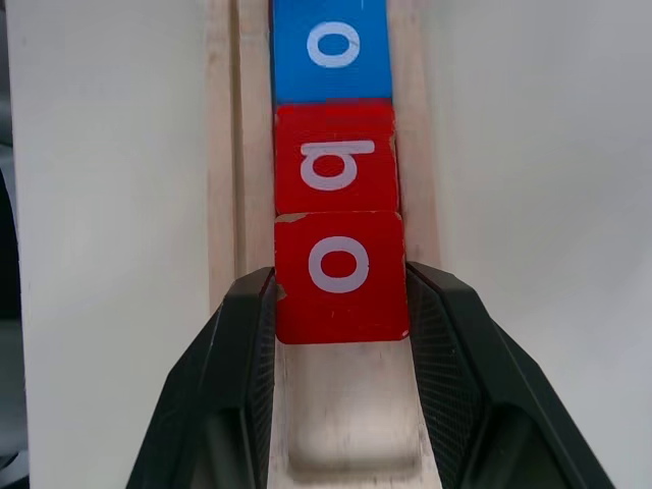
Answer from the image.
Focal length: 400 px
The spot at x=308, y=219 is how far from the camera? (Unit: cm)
9.7cm.

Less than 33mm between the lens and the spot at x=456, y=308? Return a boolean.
False

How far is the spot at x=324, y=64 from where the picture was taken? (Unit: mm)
108mm.

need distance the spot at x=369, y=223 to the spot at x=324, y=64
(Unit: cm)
4.6cm.

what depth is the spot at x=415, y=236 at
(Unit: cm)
10.9cm.

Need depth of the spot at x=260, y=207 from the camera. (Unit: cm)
11.1cm.

